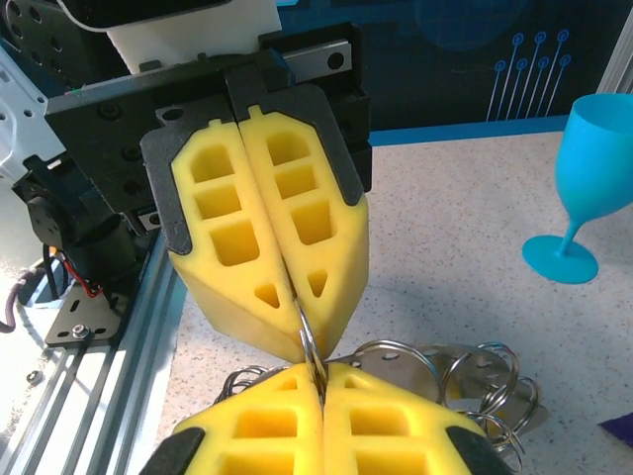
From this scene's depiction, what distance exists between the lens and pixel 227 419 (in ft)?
0.219

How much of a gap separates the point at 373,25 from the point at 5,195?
609 mm

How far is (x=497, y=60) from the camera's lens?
0.633m

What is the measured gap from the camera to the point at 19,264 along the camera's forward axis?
0.463 meters

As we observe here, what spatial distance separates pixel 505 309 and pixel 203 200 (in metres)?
0.356

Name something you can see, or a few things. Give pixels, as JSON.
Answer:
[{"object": "keyring", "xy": [309, 341]}]

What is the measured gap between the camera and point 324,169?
10.2cm

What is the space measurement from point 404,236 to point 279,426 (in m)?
0.408

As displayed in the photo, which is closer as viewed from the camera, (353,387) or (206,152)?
(353,387)

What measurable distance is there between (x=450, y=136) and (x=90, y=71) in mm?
588

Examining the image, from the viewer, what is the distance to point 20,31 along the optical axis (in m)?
0.209

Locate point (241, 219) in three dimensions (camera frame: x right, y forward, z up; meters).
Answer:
(-0.019, 0.096, 0.006)

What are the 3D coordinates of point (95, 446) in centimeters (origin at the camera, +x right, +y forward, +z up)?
(-17.3, 29.8, -16.0)

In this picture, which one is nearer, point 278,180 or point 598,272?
point 278,180

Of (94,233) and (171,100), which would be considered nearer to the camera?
(171,100)

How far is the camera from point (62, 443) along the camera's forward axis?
299mm

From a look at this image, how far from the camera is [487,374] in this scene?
0.274m

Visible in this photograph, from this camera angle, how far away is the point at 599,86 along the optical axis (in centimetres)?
67.1
